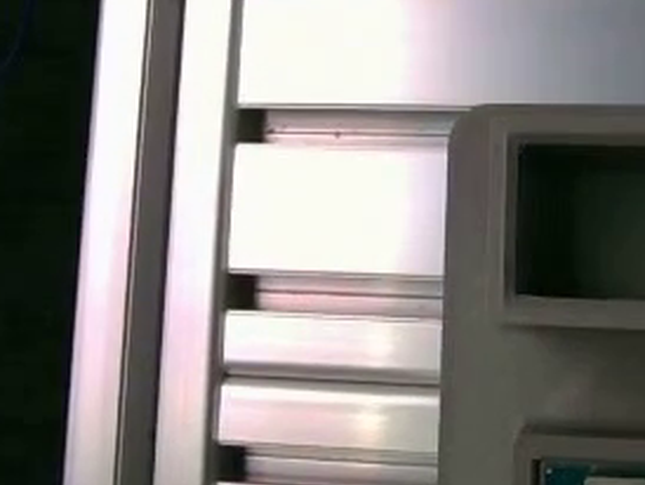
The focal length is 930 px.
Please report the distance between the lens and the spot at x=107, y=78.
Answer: From where the picture was taken, the spot at x=107, y=78 is about 23.5 centimetres away.
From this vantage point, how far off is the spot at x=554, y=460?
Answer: The spot at x=554, y=460 is at a depth of 19.1 centimetres.
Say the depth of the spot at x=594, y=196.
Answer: The photo places the spot at x=594, y=196 at a depth of 19.9 centimetres.
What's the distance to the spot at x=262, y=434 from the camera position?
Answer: The range from the camera to the spot at x=262, y=434 is 22.6 centimetres.
